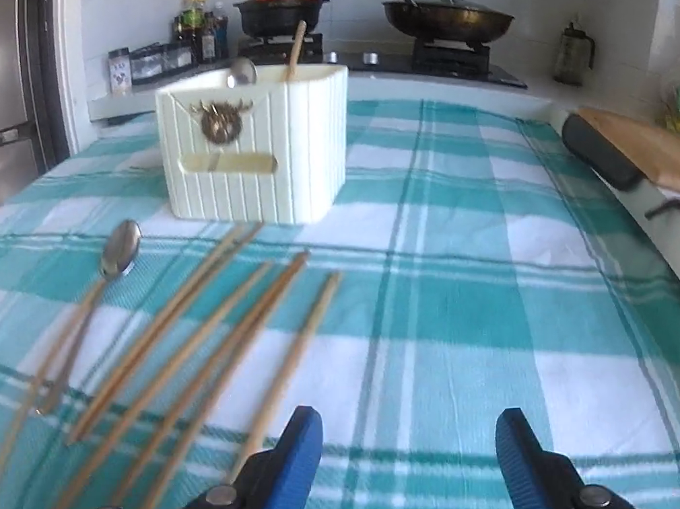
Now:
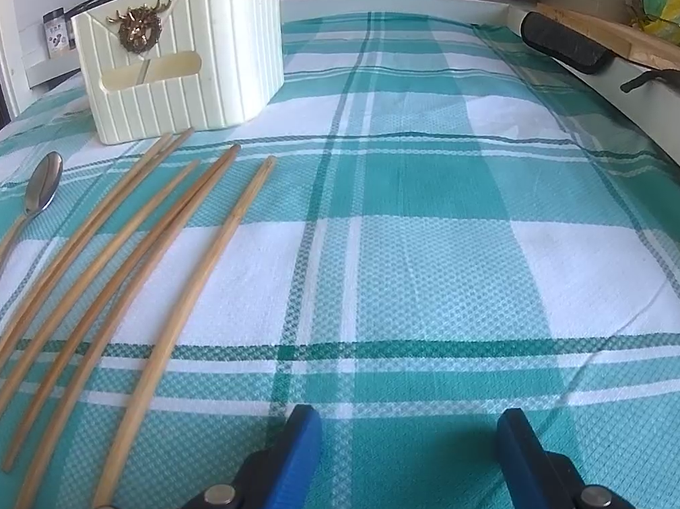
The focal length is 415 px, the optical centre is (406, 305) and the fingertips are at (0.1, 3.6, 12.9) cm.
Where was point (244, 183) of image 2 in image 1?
[316, 294]
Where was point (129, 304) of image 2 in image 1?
[221, 394]
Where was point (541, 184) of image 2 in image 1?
[564, 316]
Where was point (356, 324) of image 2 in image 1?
[410, 437]
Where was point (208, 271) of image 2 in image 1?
[289, 377]
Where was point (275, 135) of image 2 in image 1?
[340, 244]
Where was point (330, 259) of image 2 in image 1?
[390, 380]
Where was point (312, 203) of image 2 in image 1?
[375, 323]
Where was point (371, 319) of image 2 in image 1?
[421, 434]
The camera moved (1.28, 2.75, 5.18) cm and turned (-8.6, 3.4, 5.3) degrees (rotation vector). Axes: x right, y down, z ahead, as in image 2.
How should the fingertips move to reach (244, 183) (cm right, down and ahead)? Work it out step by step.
Same point in image 1: (316, 294)
Lens distortion: too large to triangulate
Depth ≈ 22.0 cm
Right of the camera ≈ -9.4 cm
Down from the camera ≈ -7.1 cm
From the fingertips = (right, down, depth) - fingertips = (-9.4, -7.1, 22.0) - (0.1, 3.6, 12.9) = (-9.5, -10.7, 9.1) cm
Is that point where the fingertips would close? no
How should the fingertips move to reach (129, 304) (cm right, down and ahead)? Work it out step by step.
Same point in image 1: (221, 394)
Lens distortion: too large to triangulate
Depth ≈ 15.3 cm
Right of the camera ≈ -12.2 cm
Down from the camera ≈ 0.0 cm
From the fingertips = (right, down, depth) - fingertips = (-12.2, 0.0, 15.3) - (0.1, 3.6, 12.9) = (-12.3, -3.6, 2.4) cm
Is that point where the fingertips would close? no
